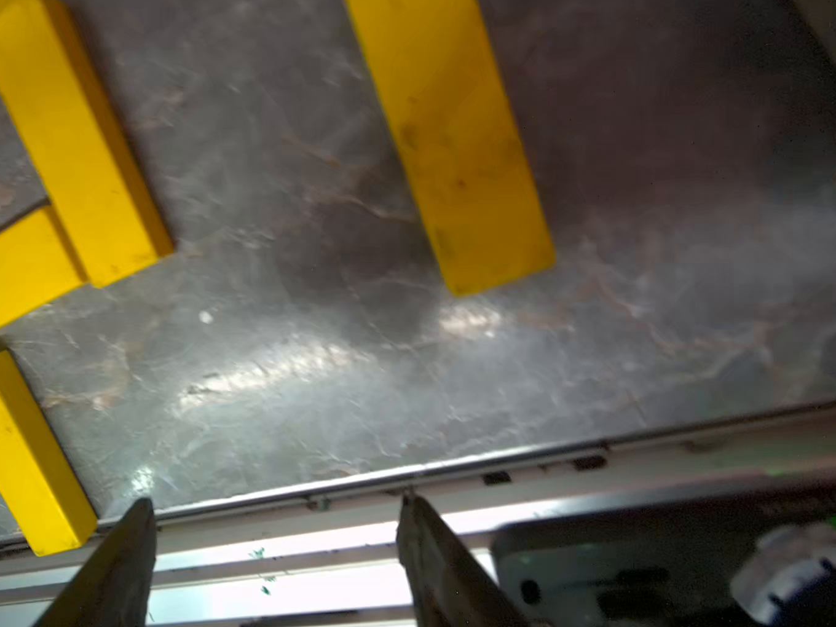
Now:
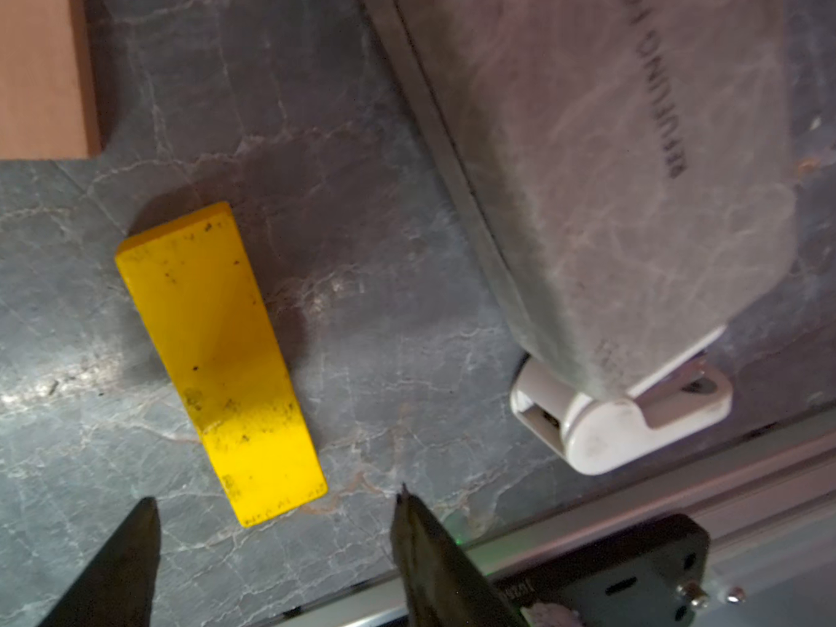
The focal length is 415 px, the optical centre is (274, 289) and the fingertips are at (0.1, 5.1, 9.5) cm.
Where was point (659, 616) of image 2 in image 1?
out of view
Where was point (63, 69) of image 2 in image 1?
out of view
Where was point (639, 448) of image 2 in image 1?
out of view
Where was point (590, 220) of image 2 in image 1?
out of view
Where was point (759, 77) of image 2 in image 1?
out of view
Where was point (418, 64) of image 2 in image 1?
out of view
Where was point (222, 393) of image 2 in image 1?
[440, 130]
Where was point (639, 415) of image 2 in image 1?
out of view
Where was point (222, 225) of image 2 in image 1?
out of view
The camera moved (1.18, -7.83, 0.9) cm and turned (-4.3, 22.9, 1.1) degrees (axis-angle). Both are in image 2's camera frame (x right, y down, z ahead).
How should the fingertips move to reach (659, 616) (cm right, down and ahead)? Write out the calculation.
Match in image 1: out of view, so can't triangulate
Depth by eye ~ 19.4 cm
Right of the camera ~ 18.1 cm
Down from the camera ~ 14.3 cm
From the fingertips = (right, down, depth) - fingertips = (18.1, 14.3, 19.4) - (0.1, 5.1, 9.5) = (18.0, 9.2, 9.9) cm
Between the fingers? no
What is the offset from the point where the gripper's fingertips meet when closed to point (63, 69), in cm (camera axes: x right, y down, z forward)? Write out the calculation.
Match in image 1: out of view, so can't triangulate
Depth by eye ~ 8.5 cm
Right of the camera ~ -4.3 cm
Down from the camera ~ -4.2 cm
From the fingertips = (right, down, depth) - fingertips = (-4.3, -4.2, 8.5) - (0.1, 5.1, 9.5) = (-4.4, -9.3, -1.0) cm
Between the fingers? no
